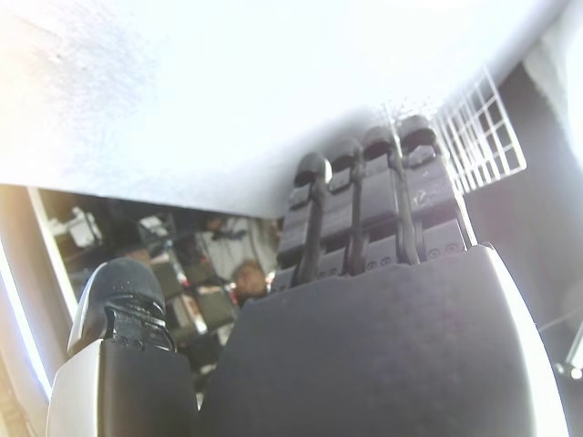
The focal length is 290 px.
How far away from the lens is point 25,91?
0.566ft

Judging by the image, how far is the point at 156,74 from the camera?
20.8cm

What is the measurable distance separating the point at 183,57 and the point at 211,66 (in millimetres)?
24

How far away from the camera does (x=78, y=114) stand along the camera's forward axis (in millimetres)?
211

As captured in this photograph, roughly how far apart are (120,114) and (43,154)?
0.077 metres

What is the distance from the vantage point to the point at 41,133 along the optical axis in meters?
0.212

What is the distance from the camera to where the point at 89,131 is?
23.4 centimetres

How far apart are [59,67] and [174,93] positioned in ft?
0.260

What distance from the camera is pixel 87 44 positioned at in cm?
16.3

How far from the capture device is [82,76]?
0.183 m

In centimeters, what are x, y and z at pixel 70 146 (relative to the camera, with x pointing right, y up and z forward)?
(-20.9, 6.6, 24.1)

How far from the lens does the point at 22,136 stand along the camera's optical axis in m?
0.206

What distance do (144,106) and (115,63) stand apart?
0.052 m

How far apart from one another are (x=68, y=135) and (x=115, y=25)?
4.59 inches

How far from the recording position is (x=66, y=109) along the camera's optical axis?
0.663 ft

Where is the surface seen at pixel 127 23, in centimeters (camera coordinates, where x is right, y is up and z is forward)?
(-10.8, 11.7, 16.2)

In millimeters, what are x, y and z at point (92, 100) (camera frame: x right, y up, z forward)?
(-162, 90, 205)
